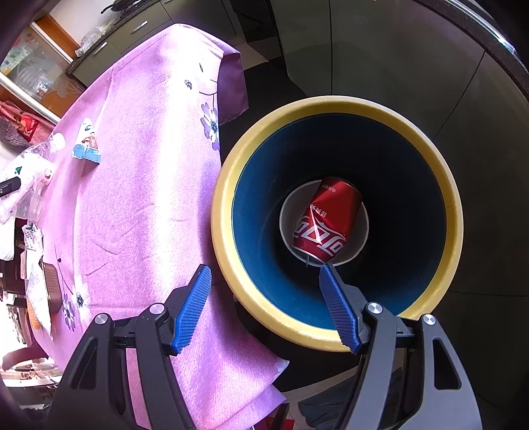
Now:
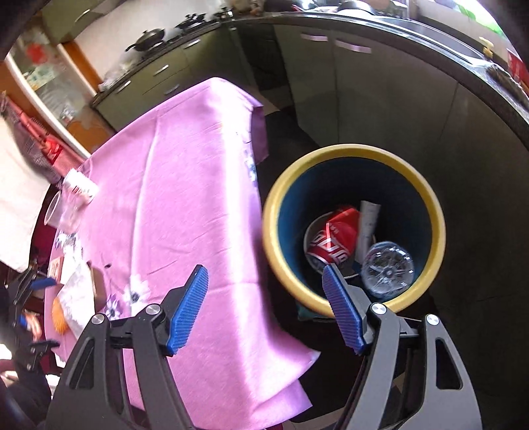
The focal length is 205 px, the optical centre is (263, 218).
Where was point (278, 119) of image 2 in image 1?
[265, 71]
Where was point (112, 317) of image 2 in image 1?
[68, 318]
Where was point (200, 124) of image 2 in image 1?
[149, 77]
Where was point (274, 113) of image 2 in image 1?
[261, 65]
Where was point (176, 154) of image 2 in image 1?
[118, 119]
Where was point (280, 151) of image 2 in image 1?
[266, 104]
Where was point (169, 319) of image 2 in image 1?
on the gripper
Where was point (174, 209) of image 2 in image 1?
[106, 193]
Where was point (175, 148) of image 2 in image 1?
[119, 111]
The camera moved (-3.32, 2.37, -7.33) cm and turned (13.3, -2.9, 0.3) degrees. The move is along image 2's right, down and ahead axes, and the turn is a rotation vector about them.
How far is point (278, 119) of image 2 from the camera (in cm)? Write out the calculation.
Same point in image 1: (265, 71)
Lens distortion: too large to triangulate
Estimated depth ≈ 128.6 cm
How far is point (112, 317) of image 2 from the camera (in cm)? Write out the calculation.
Same point in image 1: (68, 318)
Lens distortion: too large to triangulate
Estimated depth ≈ 18.8 cm
